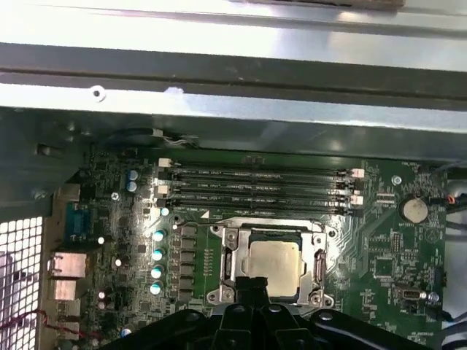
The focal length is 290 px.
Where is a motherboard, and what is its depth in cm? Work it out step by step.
Pixel: (343, 233)
Endpoints: (66, 248), (444, 248)
Size in the image = 444 - 66 = 378 px
True size ≈ 29.7 cm
Depth = focal length * true size / size in the image = 290 * 29.7 / 378 = 22.8 cm
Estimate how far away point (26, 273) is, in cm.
18.1
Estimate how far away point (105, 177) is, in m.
0.23
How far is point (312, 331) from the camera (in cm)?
10.5
